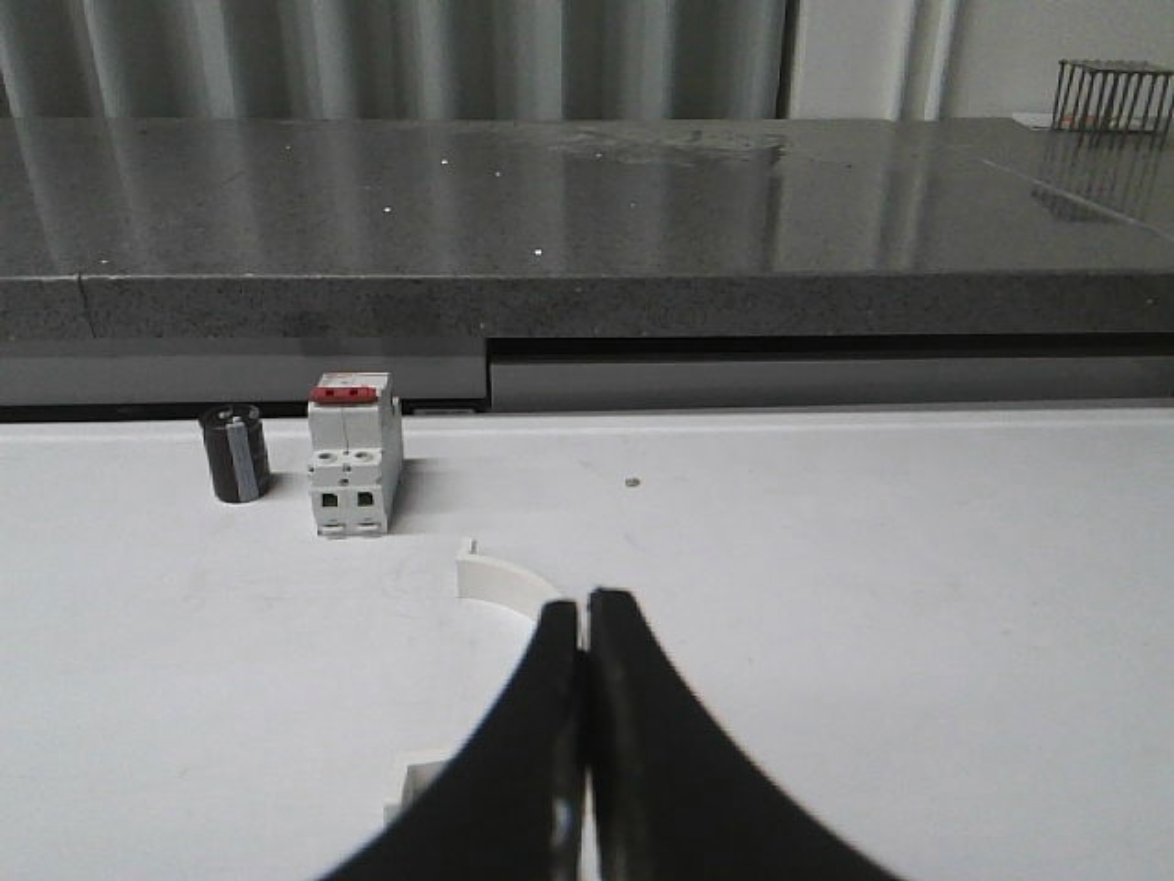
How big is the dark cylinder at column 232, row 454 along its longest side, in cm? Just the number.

5.1

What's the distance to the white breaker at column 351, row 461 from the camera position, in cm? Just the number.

43.6

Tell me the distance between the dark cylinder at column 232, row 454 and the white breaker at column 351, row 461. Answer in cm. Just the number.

7.8

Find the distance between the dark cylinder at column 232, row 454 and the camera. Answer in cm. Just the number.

46.9

